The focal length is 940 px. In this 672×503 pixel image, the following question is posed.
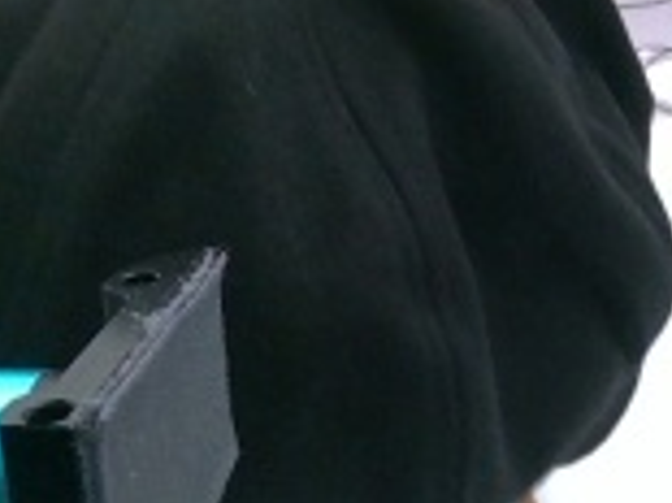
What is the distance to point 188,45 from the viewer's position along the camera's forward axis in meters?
0.169

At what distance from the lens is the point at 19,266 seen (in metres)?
0.174

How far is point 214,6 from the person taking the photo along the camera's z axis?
172 mm

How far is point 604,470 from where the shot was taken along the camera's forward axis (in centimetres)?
36.3

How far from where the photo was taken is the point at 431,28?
18.0cm

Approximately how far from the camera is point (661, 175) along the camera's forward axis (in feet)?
1.861

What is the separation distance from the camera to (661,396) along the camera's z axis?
15.64 inches

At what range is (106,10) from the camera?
17.5 cm
